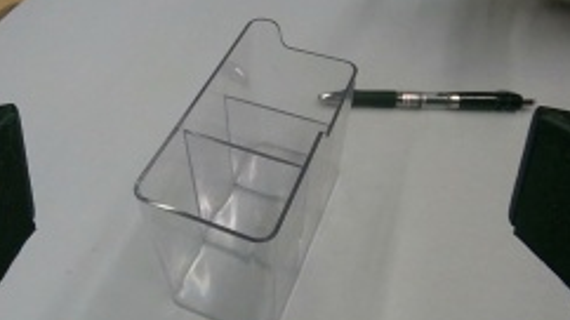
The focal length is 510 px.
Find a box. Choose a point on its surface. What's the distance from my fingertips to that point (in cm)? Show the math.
Where the fingertips would meet: pixel (255, 126), depth ≈ 10.8 cm
Box: pixel (234, 184), depth ≈ 29.3 cm
Forward = object depth − fingertip depth = 29.3 − 10.8 = 18.5 cm
Right of the fingertips ≈ -0.4 cm
Down from the fingertips ≈ 2.5 cm
Distance = √(forward² + right² + down²) = √(18.5² + (-0.4)² + 2.5²) = 18.7 cm
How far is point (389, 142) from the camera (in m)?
0.35
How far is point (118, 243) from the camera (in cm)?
31.0
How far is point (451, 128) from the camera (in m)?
0.35
